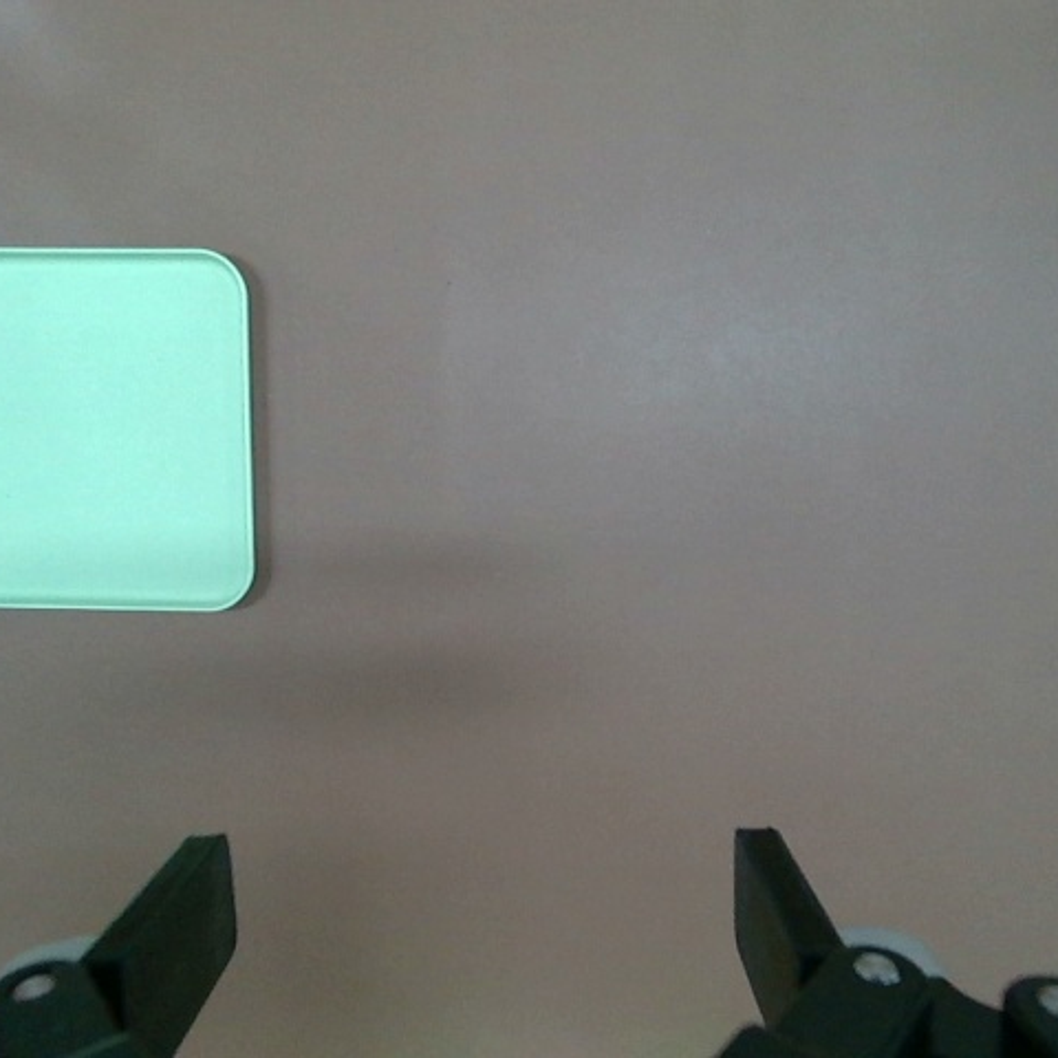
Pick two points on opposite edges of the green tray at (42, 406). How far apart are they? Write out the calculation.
Physical size: about 26.5 cm
Edges: (41, 250), (41, 605)
Size in the image = 605 - 250 = 355 px
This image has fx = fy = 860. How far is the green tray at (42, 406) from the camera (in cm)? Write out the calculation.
Distance = focal length * physical size / size in the image = 860 * 26.5 / 355 = 64.2 cm
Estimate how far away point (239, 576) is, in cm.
64.1
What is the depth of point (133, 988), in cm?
11.5
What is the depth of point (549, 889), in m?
0.669
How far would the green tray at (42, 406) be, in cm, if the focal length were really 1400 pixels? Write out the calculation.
Distance = focal length * physical size / size in the image = 1400 * 26.5 / 355 = 104.5 cm
